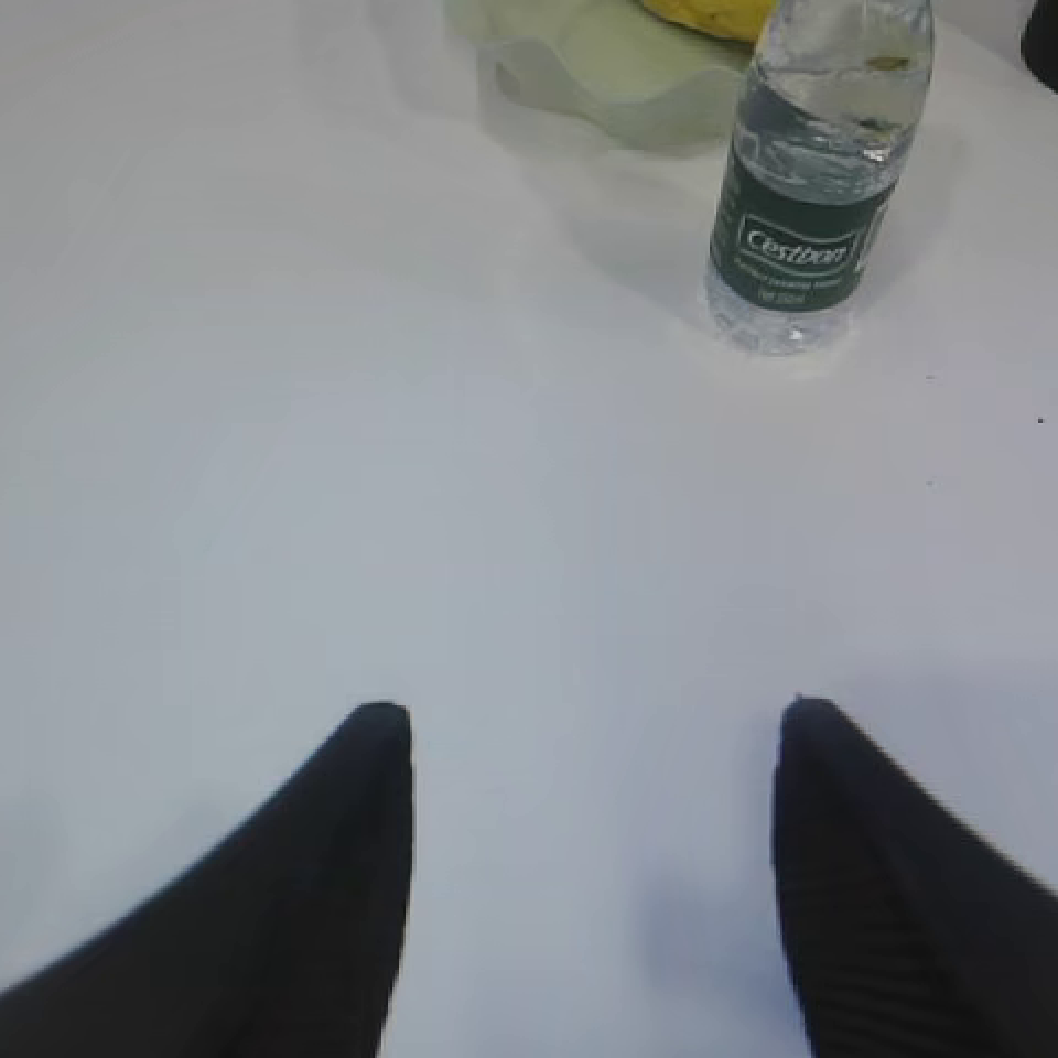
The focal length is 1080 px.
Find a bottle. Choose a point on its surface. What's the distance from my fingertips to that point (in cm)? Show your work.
Where the fingertips would meet: at (593, 778), depth ~ 12.0 cm
Bottle: at (840, 71), depth ~ 33.5 cm
Ahead = object depth - fingertip depth = 33.5 - 12.0 = 21.5 cm
Right of the fingertips ~ 8.0 cm
Down from the fingertips ~ -16.1 cm
Straight-line distance = sqrt(ahead**2 + right**2 + down**2) = sqrt(21.5**2 + 8.0**2 + (-16.1)**2) = 28.0 cm
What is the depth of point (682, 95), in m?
0.458
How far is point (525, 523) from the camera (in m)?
0.396
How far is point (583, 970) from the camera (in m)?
0.317
